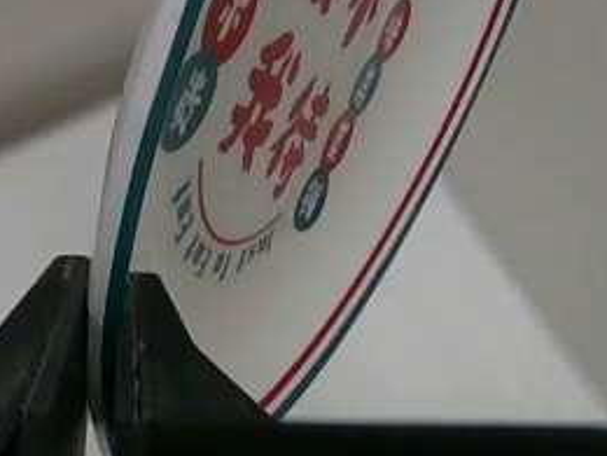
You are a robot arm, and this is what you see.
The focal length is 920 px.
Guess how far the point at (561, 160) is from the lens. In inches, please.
19.2 inches
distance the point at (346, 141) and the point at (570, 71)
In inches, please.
9.7 inches
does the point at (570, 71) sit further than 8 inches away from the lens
yes
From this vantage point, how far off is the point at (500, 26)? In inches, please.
10.5 inches
